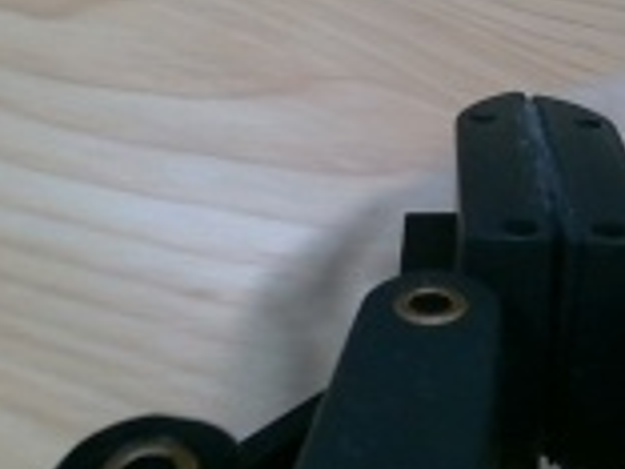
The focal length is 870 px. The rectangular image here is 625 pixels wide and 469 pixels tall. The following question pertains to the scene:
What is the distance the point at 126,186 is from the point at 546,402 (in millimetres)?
110

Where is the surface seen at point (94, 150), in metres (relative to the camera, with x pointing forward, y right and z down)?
(0.174, -0.041, -0.017)

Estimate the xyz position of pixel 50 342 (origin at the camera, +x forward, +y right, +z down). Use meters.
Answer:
(0.155, -0.042, 0.017)

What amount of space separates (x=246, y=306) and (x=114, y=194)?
0.113ft

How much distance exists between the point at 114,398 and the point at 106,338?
0.035ft

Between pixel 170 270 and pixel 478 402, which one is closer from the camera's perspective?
pixel 478 402

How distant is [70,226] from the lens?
166 mm

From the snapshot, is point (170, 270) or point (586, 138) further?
point (170, 270)

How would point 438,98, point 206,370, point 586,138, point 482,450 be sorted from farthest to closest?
point 438,98 → point 206,370 → point 586,138 → point 482,450

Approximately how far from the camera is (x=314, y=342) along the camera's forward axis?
5.96 inches

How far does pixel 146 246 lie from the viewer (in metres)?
0.163

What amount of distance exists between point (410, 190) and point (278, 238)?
26 mm

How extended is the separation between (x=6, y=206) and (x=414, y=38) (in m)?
0.086

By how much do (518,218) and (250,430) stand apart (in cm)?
8.1

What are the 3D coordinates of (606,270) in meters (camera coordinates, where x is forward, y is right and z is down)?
(0.070, 0.024, 0.003)

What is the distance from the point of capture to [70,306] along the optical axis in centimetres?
15.8

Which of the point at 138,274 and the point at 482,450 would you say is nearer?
the point at 482,450

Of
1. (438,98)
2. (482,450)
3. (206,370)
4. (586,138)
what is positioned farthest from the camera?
(438,98)

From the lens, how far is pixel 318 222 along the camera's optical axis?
0.533 feet

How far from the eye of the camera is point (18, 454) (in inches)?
5.75

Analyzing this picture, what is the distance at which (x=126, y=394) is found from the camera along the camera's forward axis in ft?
0.490

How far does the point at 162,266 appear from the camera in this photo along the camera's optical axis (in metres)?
0.161

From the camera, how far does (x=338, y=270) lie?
158 mm
